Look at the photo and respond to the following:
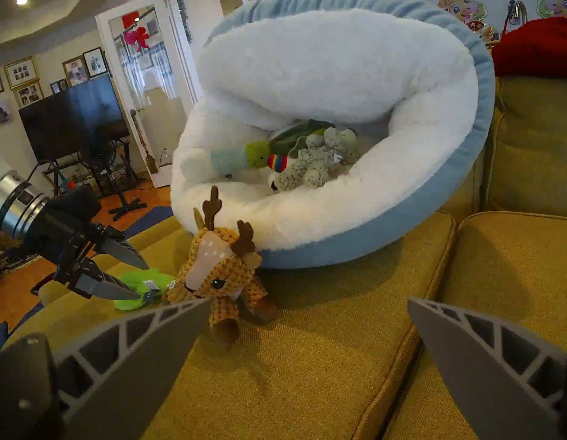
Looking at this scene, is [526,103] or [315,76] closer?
[315,76]

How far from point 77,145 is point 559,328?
4.79 m

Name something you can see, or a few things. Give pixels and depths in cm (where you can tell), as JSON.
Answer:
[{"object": "leek", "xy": [240, 158]}, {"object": "grey-beige plush", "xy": [317, 164], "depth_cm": 37.2}]

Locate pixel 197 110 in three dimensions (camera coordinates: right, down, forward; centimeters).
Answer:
(-17.5, -22.0, 59.0)

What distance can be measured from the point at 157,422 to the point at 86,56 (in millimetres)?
5038

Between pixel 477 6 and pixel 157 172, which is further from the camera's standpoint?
pixel 157 172

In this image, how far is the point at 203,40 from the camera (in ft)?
9.56

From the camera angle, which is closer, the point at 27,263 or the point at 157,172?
the point at 27,263

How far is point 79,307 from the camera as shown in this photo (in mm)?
469

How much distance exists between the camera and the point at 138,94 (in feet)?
11.03

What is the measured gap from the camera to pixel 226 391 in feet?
0.88

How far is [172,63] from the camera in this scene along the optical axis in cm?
300.2

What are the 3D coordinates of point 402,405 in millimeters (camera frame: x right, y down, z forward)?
(109, 173, 247)

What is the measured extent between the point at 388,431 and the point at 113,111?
4468 millimetres

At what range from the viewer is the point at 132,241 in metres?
0.74

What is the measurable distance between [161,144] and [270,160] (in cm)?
359.8

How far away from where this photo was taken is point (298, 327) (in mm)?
322

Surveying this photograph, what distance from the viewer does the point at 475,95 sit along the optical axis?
250 mm
